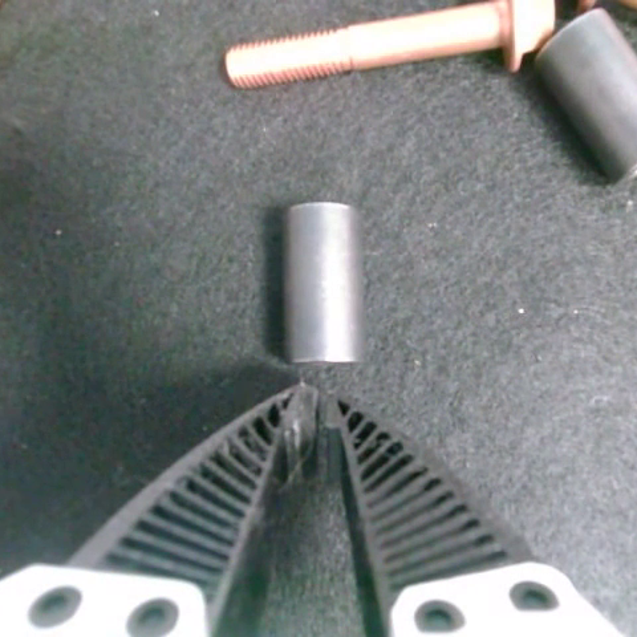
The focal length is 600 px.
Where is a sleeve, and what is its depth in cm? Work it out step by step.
Position in the image: (323, 282)
Edge pixels: (323, 202), (323, 362)
Apparent span = 362 − 202 = 160 px
Actual span ≈ 3.6 cm
Depth = focal length × actual span ÷ apparent span = 600 × 3.6 ÷ 160 = 13.5 cm
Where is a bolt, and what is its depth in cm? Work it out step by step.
Position in the image: (380, 45)
Edge pixels: (226, 53), (551, 32)
Apparent span = √((551 − 226)² + (53 − 32)²) = 326 px
Actual span ≈ 7.8 cm
Depth = focal length × actual span ÷ apparent span = 600 × 7.8 ÷ 326 = 14.4 cm
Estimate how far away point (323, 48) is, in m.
0.146
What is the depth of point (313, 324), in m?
0.132
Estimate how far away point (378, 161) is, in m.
0.150
